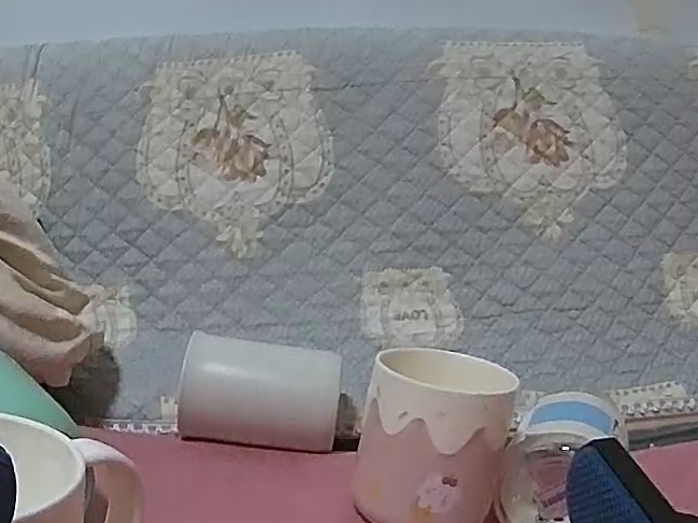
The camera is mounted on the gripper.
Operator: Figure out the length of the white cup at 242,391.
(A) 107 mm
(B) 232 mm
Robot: (A) 107 mm
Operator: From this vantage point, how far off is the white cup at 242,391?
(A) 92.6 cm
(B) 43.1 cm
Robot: (B) 43.1 cm
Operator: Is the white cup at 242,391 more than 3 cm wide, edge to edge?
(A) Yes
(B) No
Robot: (A) Yes
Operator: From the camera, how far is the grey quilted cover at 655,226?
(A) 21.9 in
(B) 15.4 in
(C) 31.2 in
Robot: (A) 21.9 in
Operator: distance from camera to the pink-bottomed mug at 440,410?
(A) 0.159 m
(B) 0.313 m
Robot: (B) 0.313 m
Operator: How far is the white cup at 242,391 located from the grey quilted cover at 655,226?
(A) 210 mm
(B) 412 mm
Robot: (B) 412 mm
